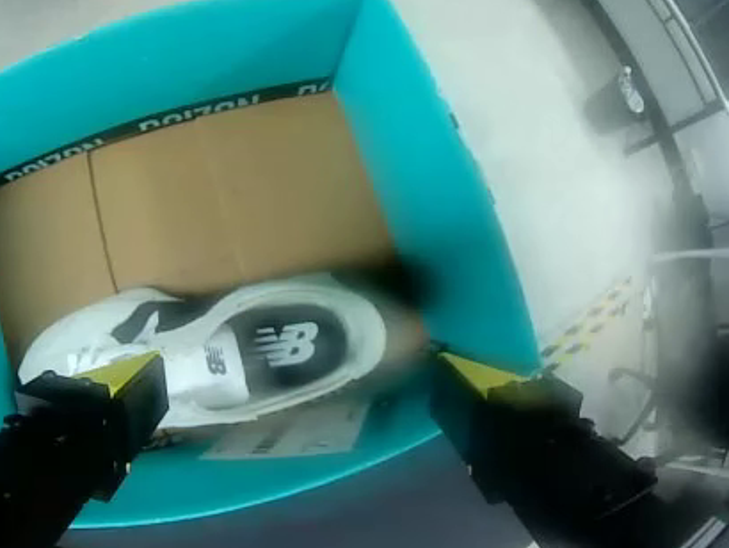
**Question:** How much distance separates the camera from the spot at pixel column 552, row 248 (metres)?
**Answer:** ~1.409 metres

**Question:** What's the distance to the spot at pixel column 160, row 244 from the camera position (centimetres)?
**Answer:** ~29.3 centimetres

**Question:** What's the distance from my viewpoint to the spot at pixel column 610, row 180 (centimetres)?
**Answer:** ~158.1 centimetres

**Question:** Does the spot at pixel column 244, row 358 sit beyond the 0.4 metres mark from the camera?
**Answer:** nope

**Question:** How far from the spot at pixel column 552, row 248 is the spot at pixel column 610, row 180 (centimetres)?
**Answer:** ~63.0 centimetres

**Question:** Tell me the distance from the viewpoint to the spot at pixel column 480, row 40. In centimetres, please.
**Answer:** ~141.3 centimetres

